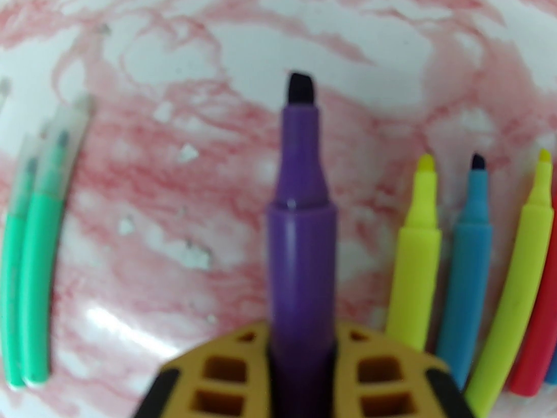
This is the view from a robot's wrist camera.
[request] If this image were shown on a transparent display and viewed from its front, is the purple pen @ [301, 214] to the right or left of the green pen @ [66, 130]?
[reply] Right
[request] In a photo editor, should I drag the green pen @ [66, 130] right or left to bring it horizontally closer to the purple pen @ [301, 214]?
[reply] Right
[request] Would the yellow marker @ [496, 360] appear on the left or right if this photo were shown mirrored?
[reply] Left
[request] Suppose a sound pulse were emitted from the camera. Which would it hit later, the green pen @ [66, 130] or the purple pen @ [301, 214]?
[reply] The green pen
